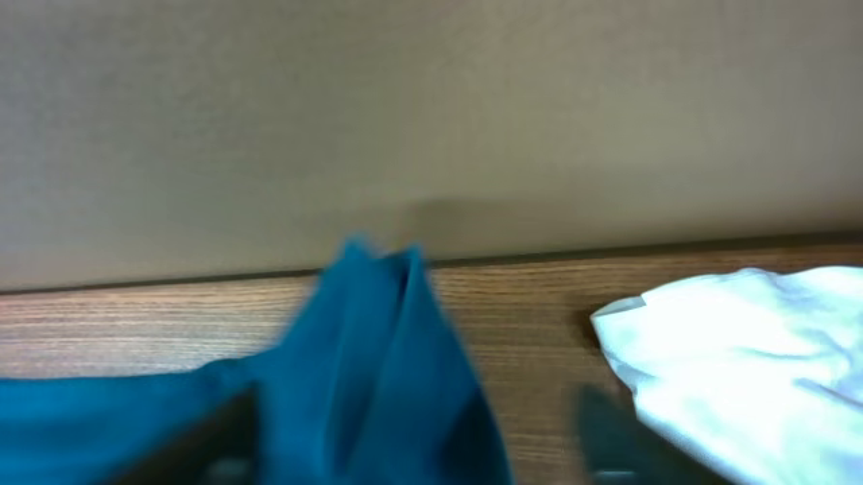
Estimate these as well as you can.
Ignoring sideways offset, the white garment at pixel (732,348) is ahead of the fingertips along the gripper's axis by 0.09 metres.
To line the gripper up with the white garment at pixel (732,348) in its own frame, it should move 0.14 metres to the right and 0.06 metres down.
